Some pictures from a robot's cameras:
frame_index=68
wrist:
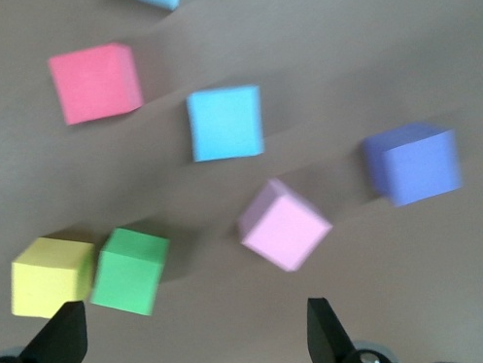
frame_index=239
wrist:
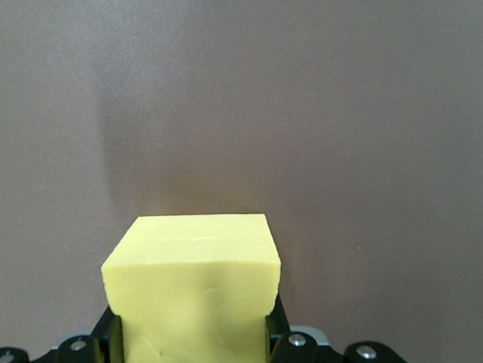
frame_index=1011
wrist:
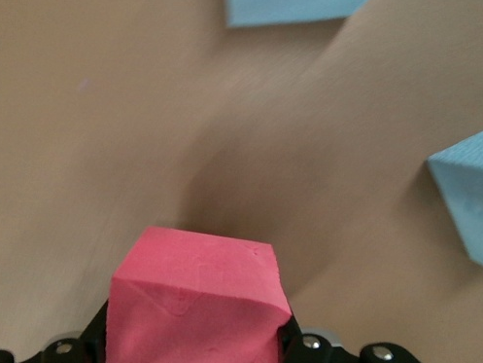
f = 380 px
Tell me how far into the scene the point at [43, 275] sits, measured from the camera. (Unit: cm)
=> 20.6 centimetres.
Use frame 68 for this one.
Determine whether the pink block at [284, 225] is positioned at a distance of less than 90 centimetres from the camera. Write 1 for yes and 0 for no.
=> 1
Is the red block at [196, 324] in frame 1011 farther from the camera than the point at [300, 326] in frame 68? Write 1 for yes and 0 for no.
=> 0
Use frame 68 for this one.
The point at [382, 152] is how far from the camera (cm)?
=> 37.4 centimetres.
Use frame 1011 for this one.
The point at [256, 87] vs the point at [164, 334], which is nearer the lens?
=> The point at [164, 334].
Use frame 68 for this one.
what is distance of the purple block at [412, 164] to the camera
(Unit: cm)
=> 36.6 centimetres.
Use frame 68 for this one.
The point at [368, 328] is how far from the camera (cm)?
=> 48.7 centimetres.
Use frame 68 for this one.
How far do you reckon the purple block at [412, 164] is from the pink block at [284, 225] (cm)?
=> 13.5 centimetres.
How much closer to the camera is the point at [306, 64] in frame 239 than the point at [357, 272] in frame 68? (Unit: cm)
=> 28.5 centimetres.
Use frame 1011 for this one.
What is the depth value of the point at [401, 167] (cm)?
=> 19.8 centimetres.
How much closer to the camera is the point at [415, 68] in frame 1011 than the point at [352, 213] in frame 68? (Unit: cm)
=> 24.8 centimetres.
